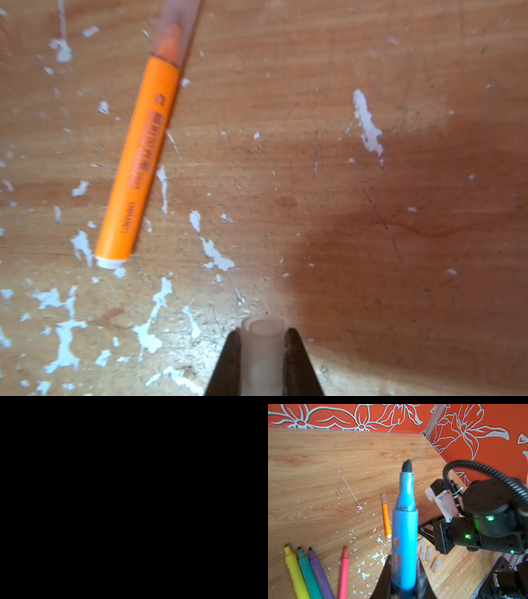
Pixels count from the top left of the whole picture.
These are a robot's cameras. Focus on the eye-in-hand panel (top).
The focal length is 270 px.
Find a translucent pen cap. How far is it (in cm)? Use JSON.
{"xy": [260, 356], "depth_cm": 7.8}
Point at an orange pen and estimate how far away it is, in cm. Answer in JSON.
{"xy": [140, 156], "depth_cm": 13.0}
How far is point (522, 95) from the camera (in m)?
0.105
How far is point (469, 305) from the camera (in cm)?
10.7
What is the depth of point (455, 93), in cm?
11.1
